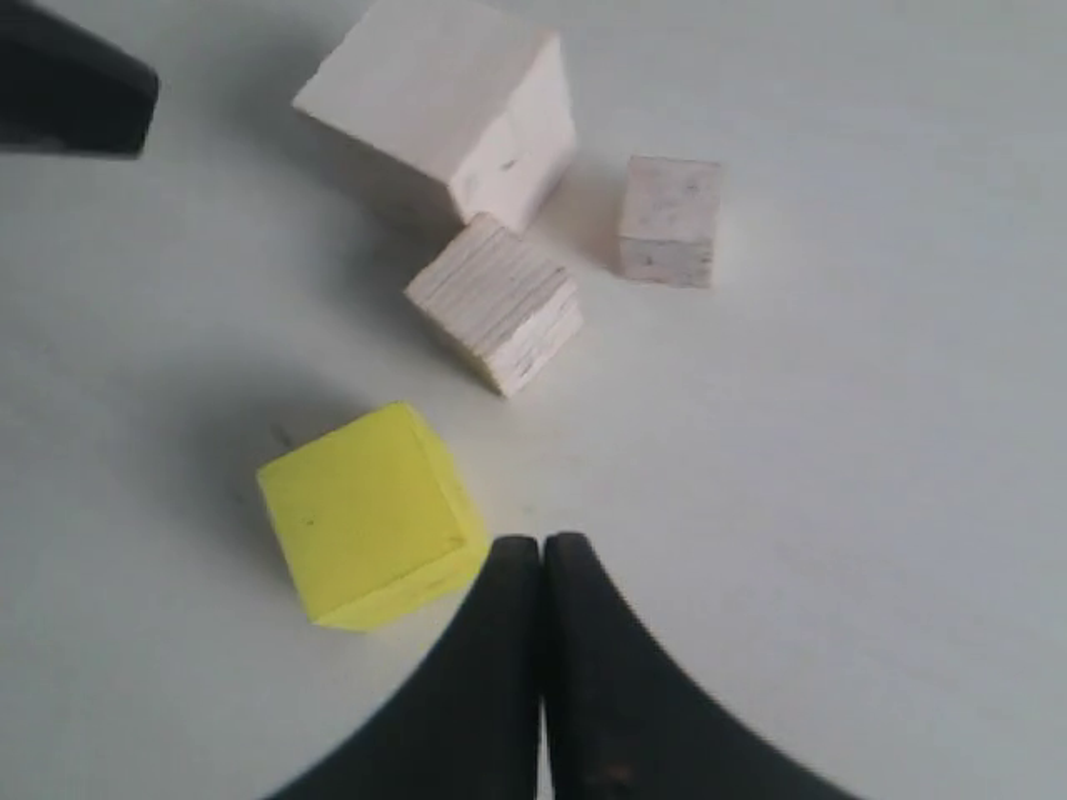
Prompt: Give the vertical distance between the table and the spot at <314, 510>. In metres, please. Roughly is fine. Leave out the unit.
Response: 0.06

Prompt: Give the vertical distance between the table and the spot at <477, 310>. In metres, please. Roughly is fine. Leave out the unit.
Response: 0.05

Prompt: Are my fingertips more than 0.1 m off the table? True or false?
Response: True.

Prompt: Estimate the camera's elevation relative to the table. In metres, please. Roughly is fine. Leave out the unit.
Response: 0.34

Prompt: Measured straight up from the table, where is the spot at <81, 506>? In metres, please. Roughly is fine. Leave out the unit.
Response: 0.00

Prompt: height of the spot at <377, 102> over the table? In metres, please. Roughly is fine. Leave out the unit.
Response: 0.08

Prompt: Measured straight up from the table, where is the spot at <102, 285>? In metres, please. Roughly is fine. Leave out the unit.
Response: 0.00

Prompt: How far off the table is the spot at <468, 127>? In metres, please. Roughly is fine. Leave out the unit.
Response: 0.08

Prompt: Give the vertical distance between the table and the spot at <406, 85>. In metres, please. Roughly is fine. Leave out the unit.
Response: 0.08

